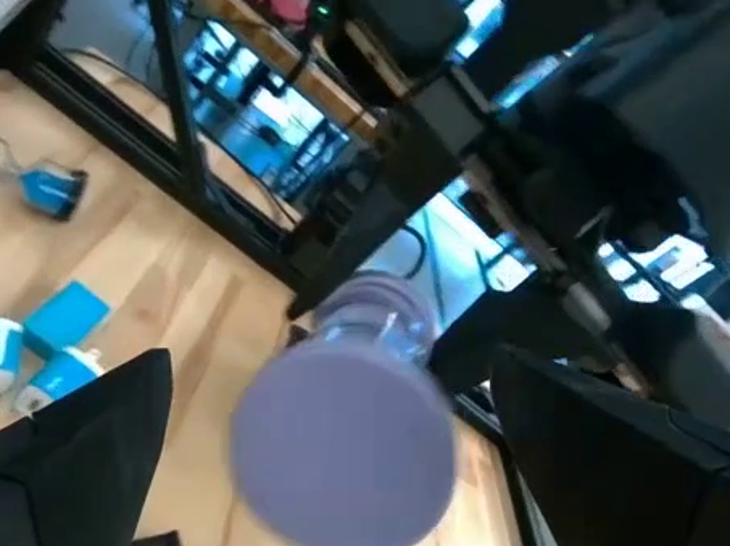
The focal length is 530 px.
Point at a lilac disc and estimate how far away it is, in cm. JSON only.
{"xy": [340, 417], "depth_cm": 9.5}
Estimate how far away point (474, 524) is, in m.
0.534
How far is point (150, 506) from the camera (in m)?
0.322
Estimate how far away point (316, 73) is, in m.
1.414
